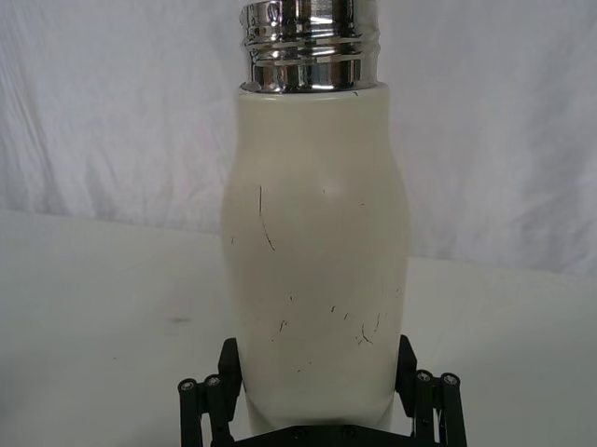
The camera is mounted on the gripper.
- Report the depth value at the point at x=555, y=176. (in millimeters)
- 397 millimeters or so.
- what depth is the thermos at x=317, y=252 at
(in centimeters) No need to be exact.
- Maybe 11 centimeters.
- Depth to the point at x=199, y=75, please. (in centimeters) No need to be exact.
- I'd estimate 46 centimeters.
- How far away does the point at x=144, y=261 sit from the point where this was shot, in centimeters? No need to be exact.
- The depth is 43 centimeters.
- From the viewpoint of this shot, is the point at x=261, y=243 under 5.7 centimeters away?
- No
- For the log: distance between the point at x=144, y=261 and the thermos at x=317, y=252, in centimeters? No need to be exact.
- Roughly 37 centimeters in a straight line.
